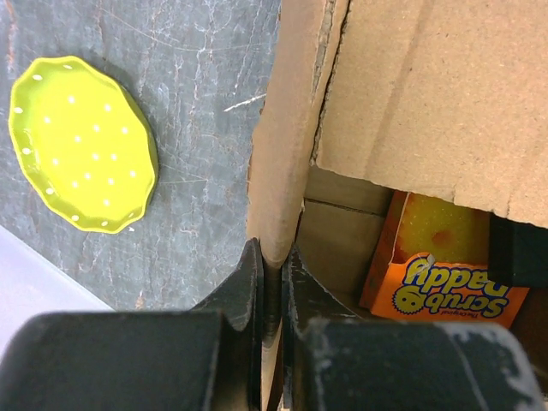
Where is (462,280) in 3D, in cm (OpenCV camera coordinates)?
(12.9, 5.2, 23.5)

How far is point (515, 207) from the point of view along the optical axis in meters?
0.097

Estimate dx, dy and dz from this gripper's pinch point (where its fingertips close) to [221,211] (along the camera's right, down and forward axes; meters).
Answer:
(-0.061, -0.013, 0.217)

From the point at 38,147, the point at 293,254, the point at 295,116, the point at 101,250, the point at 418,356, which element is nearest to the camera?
the point at 418,356

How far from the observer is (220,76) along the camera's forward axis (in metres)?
0.312

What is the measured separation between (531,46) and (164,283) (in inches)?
16.92

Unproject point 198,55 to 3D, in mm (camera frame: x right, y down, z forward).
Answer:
(-76, -142, 311)

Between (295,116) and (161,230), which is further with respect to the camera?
(161,230)

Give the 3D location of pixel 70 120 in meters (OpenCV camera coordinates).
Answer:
(-0.234, -0.097, 0.372)

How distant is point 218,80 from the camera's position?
1.031ft

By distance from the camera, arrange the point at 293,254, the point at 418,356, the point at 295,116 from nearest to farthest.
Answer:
1. the point at 418,356
2. the point at 295,116
3. the point at 293,254

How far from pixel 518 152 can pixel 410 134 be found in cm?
3.3

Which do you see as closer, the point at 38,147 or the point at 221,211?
the point at 221,211

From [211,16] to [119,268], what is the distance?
0.334 m

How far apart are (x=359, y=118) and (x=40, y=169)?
441 mm

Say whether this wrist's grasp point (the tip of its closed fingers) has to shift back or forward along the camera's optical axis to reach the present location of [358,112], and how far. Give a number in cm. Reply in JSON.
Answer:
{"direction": "back", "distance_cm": 4.7}

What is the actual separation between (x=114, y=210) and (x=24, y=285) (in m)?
0.264

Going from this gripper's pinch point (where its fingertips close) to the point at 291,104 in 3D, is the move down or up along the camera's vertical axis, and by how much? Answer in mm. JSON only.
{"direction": "up", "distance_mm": 49}

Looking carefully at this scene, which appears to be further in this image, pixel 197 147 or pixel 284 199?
pixel 197 147

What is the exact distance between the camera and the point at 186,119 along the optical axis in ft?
1.111

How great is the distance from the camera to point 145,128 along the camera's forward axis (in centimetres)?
33.4

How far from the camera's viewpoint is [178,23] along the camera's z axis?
0.306m

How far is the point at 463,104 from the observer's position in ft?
0.333

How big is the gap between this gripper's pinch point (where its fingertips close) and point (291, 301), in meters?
0.067

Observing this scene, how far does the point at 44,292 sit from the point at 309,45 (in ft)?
1.981

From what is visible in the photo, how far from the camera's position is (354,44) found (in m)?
0.096

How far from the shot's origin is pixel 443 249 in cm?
23.3
